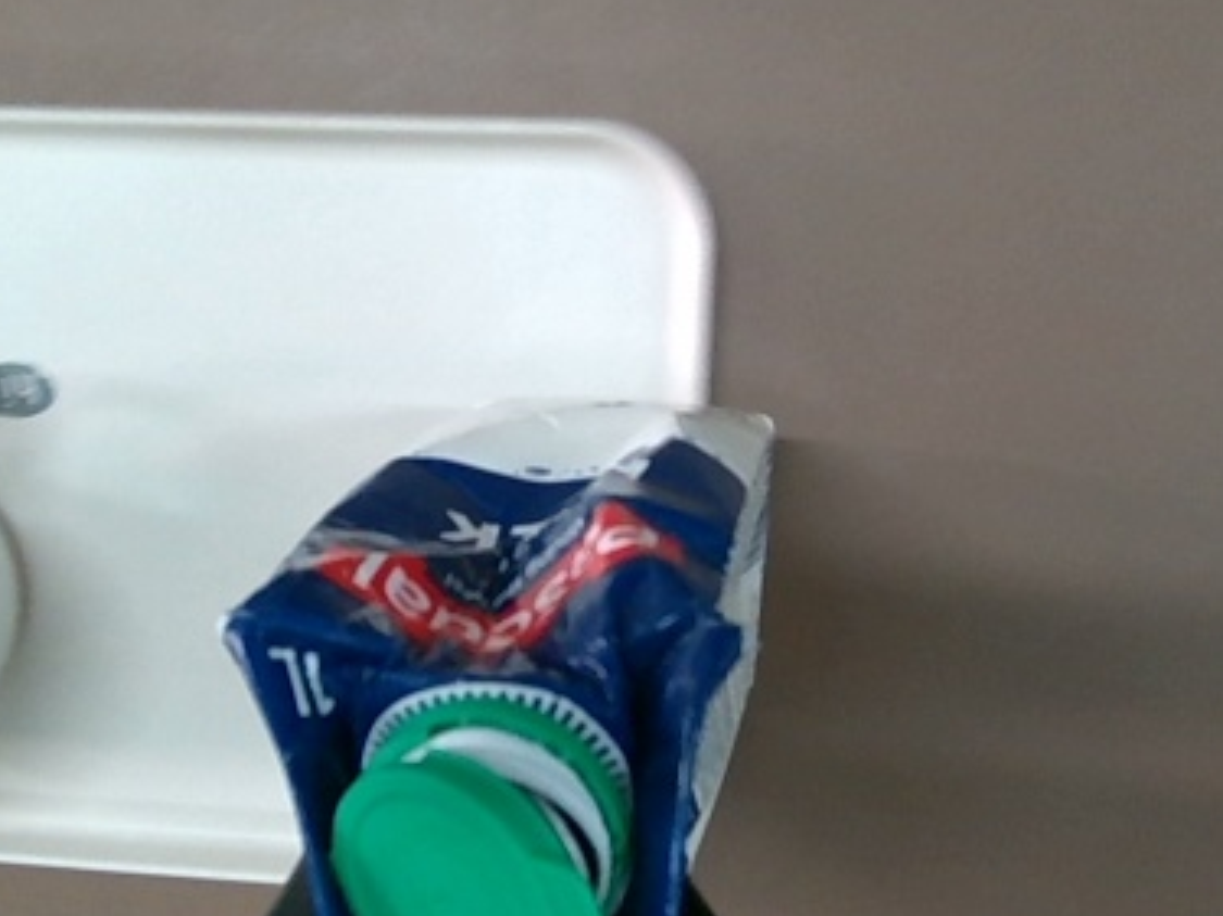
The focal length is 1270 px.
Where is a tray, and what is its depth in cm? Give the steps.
Position in the image: (187, 324)
Endpoints: (161, 870), (177, 114)
Span in pixels = sqrt((177 - 161)^2 + (870 - 114)^2) = 756 px
Actual span: about 22.4 cm
Distance from the camera = focal length * actual span / span in pixels = 1270 * 22.4 / 756 = 37.6 cm
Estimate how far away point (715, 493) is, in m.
0.147
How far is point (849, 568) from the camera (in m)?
0.360
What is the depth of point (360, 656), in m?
0.114
